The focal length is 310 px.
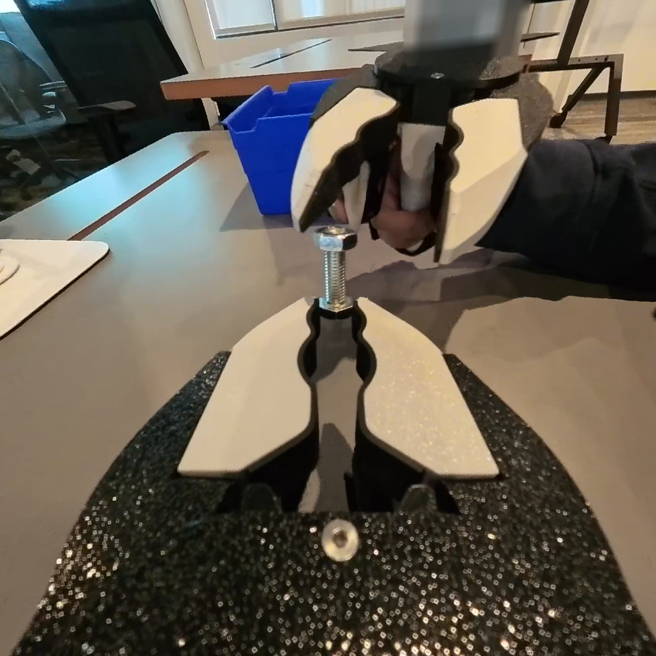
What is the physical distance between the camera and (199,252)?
339 millimetres

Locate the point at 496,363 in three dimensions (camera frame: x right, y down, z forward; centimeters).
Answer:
(11.0, 2.3, 20.1)

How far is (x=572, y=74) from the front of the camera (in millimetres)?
2685

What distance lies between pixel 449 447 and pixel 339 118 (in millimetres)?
140

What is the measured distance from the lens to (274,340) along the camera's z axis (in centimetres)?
10.1

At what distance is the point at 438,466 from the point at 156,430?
63 millimetres

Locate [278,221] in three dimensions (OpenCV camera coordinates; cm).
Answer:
(-5.9, -12.8, 37.4)

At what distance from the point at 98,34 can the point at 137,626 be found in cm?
166.6

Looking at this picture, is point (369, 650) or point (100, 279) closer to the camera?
point (369, 650)

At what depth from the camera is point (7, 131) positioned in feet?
7.67

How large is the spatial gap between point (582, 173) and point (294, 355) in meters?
0.24

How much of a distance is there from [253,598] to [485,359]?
0.20 metres

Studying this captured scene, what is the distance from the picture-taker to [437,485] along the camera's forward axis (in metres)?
0.06

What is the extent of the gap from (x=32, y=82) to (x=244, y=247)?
11.918ft

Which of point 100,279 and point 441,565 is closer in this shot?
point 441,565

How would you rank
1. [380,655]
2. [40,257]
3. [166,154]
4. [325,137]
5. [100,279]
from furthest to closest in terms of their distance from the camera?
[166,154], [40,257], [100,279], [325,137], [380,655]

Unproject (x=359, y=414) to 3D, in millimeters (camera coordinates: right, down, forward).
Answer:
(8, 21, 77)

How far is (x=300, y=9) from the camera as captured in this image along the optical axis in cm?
306.0

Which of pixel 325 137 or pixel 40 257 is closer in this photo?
pixel 325 137

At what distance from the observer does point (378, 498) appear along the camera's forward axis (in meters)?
0.15

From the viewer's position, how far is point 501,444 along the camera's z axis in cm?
6.8

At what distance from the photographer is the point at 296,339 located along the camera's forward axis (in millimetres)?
101

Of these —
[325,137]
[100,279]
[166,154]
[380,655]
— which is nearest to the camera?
[380,655]
